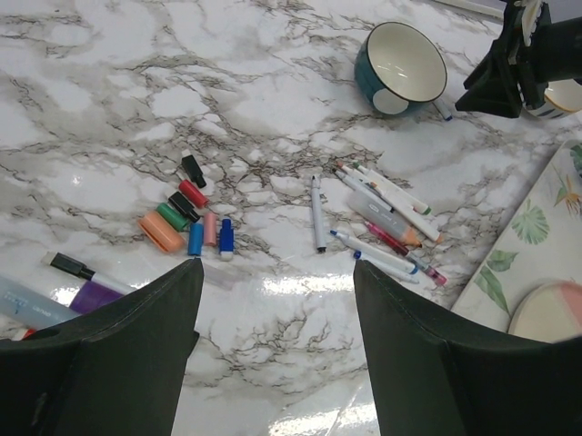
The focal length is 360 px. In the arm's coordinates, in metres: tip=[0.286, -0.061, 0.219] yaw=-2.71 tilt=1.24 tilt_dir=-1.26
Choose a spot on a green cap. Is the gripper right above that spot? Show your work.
Green cap: at (168, 213)
Where the gripper would land: (217, 312)
Offset right in the image ≈ -0.053 m
Offset up in the image ≈ 0.086 m
Image right, in the arm's axes = (cos(yaw), sin(yaw)) = (cos(-2.71), sin(-2.71)) = (-0.908, -0.418)
Image up, in the arm's axes = (-sin(yaw), cos(yaw)) = (0.418, -0.908)
Move = offset right · image right + offset up · image up = -0.053 · (-0.908, -0.418) + 0.086 · (0.418, -0.908) = (0.084, -0.056) m
New position = tip + move = (0.286, -0.061) + (0.084, -0.056) = (0.370, -0.117) m
Length of the move = √(0.084² + (-0.056)²) = 0.101 m
Lined up (within 0.02 m)? 0.101 ≥ 0.02, so no
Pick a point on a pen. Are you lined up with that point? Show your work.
Pen: at (391, 241)
Where the gripper would land: (217, 312)
Offset right in the image ≈ 0.190 m
Offset up in the image ≈ 0.083 m
Image right, in the arm's axes = (cos(yaw), sin(yaw)) = (cos(-2.71), sin(-2.71)) = (-0.908, -0.418)
Image up, in the arm's axes = (-sin(yaw), cos(yaw)) = (0.418, -0.908)
Move = offset right · image right + offset up · image up = 0.190 · (-0.908, -0.418) + 0.083 · (0.418, -0.908) = (-0.138, -0.155) m
New position = tip + move = (0.286, -0.061) + (-0.138, -0.155) = (0.148, -0.216) m
Length of the move = √((-0.138)² + (-0.155)²) = 0.208 m
Lined up (within 0.02 m)? 0.208 ≥ 0.02, so no
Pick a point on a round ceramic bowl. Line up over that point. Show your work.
Round ceramic bowl: at (398, 70)
Where the gripper would land: (217, 312)
Offset right in the image ≈ 0.218 m
Offset up in the image ≈ 0.323 m
Image right, in the arm's axes = (cos(yaw), sin(yaw)) = (cos(-2.71), sin(-2.71)) = (-0.908, -0.418)
Image up, in the arm's axes = (-sin(yaw), cos(yaw)) = (0.418, -0.908)
Move = offset right · image right + offset up · image up = 0.218 · (-0.908, -0.418) + 0.323 · (0.418, -0.908) = (-0.063, -0.384) m
New position = tip + move = (0.286, -0.061) + (-0.063, -0.384) = (0.223, -0.445) m
Length of the move = √((-0.063)² + (-0.384)²) = 0.389 m
Lined up to begin with (within 0.02 m)? 0.389 ≥ 0.02, so no
